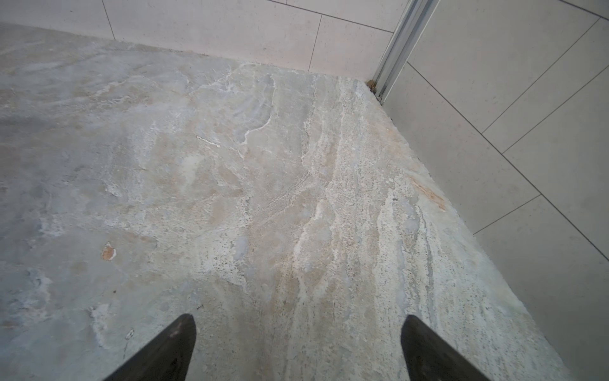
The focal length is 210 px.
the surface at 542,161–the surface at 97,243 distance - 42 cm
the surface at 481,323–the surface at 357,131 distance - 23 cm
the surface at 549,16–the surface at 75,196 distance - 47 cm
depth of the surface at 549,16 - 23 cm
